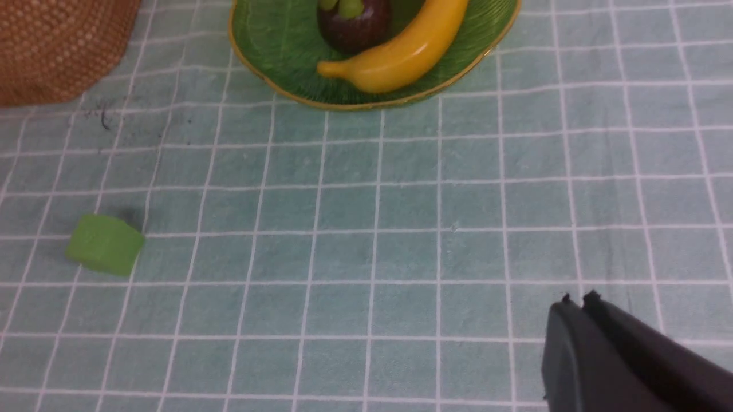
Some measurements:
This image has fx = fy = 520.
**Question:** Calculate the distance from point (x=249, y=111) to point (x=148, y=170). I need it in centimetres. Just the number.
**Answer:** 10.0

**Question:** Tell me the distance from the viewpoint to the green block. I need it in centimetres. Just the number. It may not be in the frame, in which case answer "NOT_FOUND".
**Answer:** 39.0

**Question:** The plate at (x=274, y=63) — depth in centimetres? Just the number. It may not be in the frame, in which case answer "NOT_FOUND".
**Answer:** 46.3

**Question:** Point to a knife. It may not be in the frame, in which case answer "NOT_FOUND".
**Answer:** NOT_FOUND

